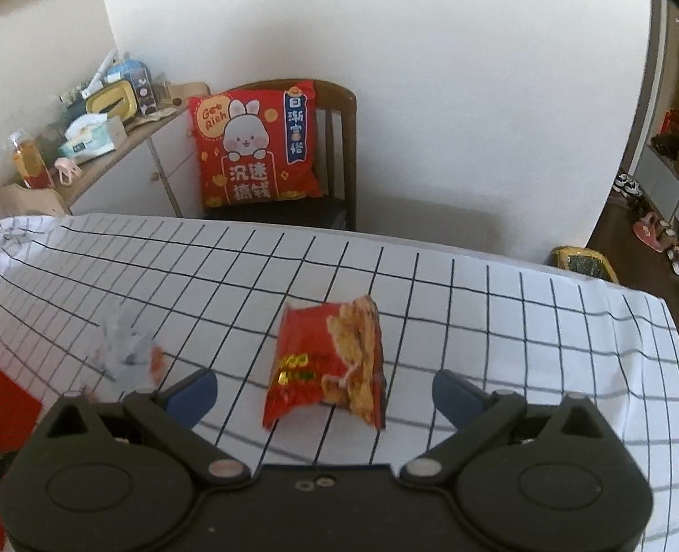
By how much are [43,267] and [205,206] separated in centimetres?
57.4

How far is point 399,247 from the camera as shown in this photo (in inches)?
13.72

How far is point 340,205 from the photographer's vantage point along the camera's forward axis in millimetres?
954

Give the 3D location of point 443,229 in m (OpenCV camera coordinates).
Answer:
(0.339, -0.153, 1.052)

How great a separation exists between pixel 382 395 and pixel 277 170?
751mm

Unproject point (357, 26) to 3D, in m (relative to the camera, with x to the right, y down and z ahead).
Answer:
(0.050, -0.624, 0.666)

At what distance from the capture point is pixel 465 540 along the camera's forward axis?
36 mm

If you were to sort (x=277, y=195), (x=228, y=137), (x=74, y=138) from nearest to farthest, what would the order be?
(x=74, y=138), (x=228, y=137), (x=277, y=195)

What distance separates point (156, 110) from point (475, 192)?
961 millimetres

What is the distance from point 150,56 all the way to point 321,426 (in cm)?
115.7

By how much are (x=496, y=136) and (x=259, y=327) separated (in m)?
0.828

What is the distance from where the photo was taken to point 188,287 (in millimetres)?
331

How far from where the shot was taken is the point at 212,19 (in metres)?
0.686

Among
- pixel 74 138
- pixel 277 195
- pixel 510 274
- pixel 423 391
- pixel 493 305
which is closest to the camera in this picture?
pixel 423 391

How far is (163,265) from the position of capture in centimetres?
35.7

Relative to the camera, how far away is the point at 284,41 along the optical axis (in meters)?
0.726

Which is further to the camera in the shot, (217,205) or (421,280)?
(217,205)

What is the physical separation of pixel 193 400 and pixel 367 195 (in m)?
0.987

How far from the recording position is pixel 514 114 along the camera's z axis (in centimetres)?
72.7

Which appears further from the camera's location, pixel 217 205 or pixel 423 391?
pixel 217 205

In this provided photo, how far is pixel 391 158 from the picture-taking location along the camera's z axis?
36.25 inches

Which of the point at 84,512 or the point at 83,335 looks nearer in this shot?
the point at 84,512

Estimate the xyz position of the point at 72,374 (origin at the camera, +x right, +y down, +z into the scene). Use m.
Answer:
(-0.281, 0.100, 0.258)
